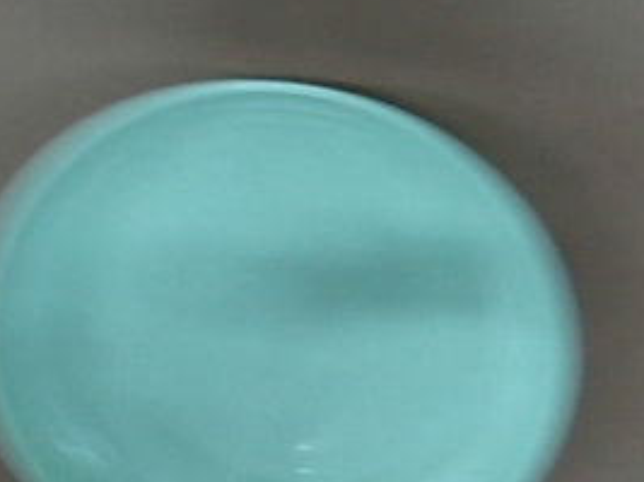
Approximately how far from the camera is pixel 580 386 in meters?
0.343

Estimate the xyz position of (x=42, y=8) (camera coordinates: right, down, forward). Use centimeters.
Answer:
(-8.8, -7.4, 29.7)

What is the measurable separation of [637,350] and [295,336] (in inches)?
4.88

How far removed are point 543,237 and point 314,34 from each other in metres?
0.104

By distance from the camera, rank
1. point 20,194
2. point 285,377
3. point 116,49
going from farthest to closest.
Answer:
point 285,377 → point 20,194 → point 116,49

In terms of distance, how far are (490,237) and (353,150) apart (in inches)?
2.12

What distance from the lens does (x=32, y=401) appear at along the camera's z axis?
0.337 m

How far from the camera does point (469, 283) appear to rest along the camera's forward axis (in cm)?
32.2

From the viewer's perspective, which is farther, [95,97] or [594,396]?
[594,396]

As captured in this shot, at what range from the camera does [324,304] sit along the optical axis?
33.1 centimetres

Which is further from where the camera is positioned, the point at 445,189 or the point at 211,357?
the point at 211,357

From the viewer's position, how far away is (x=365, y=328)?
1.095 ft

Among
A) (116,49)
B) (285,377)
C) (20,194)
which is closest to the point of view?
(116,49)

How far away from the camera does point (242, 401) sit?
349 mm

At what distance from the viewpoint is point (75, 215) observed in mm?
313

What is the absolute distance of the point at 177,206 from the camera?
31.7 cm

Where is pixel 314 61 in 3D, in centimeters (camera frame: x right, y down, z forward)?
(-0.2, -5.8, 29.9)

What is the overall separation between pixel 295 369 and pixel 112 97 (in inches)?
4.57

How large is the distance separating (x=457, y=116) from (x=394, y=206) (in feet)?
0.119

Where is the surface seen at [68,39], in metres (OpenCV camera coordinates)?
(-0.081, -0.065, 0.301)

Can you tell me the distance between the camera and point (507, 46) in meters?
0.293

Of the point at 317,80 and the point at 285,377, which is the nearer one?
the point at 317,80

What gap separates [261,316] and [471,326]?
0.074 m
